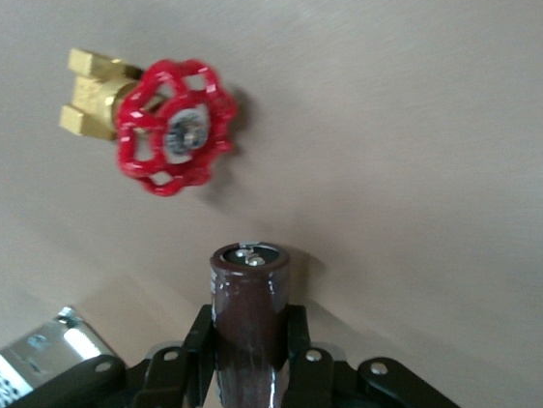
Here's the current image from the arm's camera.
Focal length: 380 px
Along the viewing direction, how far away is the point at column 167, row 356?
The camera is 11.9 cm from the point at column 167, row 356.

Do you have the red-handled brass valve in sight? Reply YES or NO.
YES

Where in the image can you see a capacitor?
column 248, row 325

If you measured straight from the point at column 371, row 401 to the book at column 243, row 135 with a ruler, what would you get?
I can't answer that: there isn't a book in the photo.

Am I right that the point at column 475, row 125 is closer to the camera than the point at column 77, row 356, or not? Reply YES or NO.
YES

